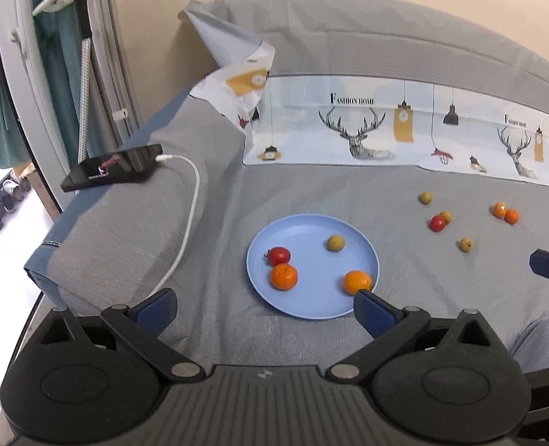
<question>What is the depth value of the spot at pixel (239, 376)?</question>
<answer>0.057 meters</answer>
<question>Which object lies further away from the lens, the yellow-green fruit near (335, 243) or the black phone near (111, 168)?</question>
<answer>the yellow-green fruit</answer>
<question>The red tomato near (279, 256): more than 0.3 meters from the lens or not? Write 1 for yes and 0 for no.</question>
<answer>1</answer>
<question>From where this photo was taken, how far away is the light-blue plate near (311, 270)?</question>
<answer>0.404 meters</answer>
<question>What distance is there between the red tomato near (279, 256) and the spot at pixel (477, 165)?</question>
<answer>0.669 meters</answer>
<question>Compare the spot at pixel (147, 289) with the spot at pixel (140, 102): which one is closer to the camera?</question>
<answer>the spot at pixel (147, 289)</answer>
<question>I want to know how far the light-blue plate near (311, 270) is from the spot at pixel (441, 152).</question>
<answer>0.564 meters</answer>
